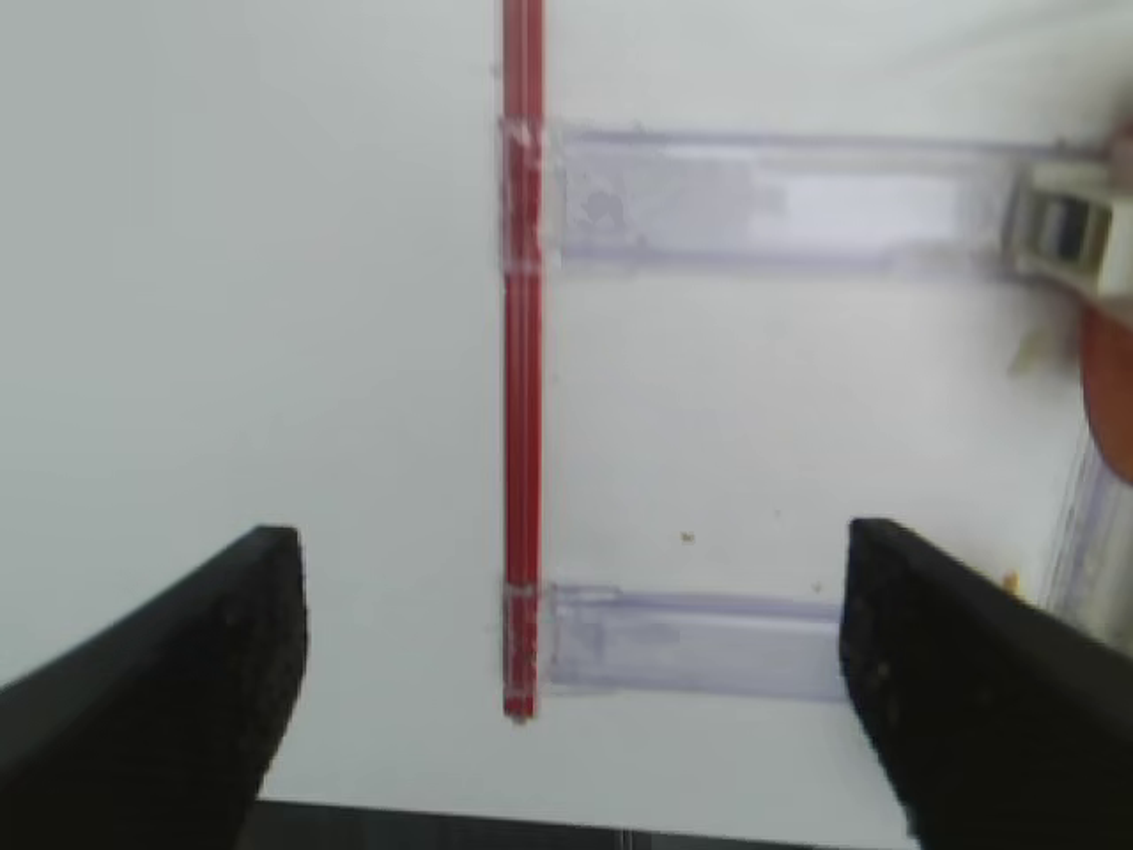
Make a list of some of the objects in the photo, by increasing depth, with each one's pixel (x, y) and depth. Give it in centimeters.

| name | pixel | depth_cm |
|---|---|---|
| white plastic part | [1073, 227] | 20.1 |
| red rod | [526, 27] | 21.9 |
| clear plastic strip | [634, 199] | 23.2 |
| clear plastic strip | [602, 638] | 28.4 |

